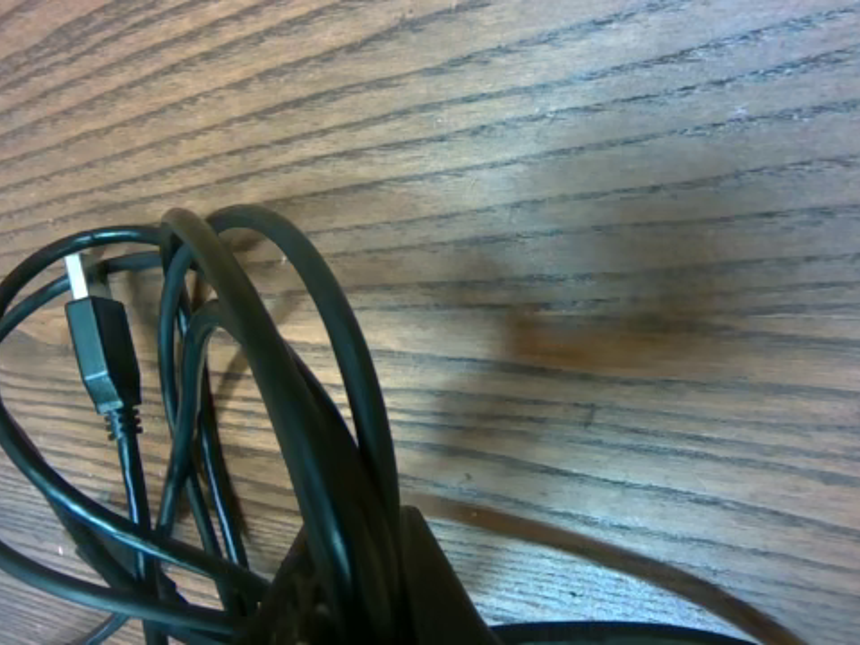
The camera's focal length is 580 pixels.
**What size is the small plug at (97, 319) along its longest edge?**
5.0 centimetres

